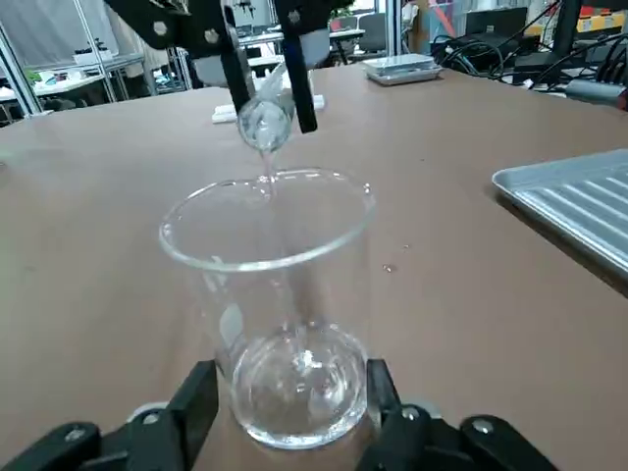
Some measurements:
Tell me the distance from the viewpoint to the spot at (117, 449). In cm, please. about 9.7 cm
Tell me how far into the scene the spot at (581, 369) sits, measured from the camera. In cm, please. about 17.5 cm
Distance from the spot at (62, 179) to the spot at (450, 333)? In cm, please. about 57.0 cm
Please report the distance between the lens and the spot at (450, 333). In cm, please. about 20.4 cm
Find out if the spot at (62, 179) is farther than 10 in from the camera yes
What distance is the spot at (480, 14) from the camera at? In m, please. about 1.051 m
